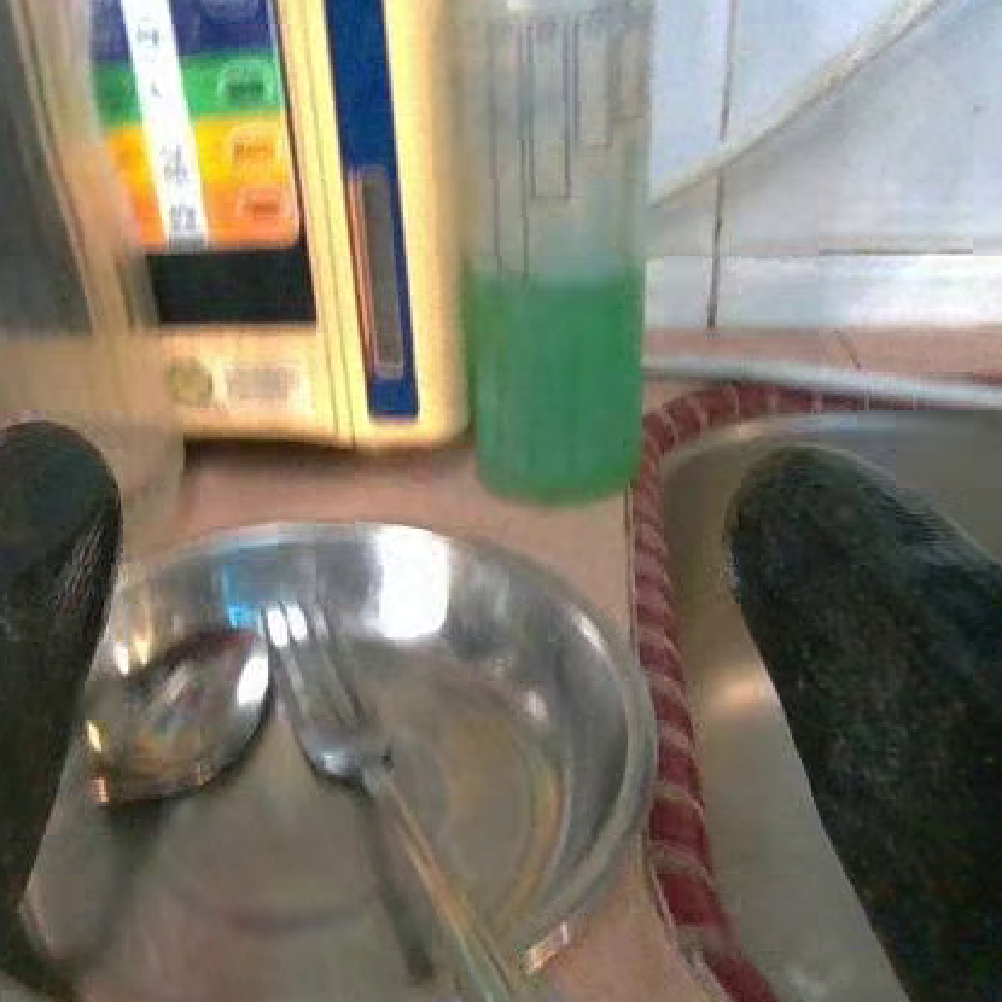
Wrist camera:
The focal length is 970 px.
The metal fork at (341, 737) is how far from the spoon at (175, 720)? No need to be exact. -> 0.04 m
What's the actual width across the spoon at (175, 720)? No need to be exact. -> 0.05 m
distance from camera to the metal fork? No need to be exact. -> 0.24 m
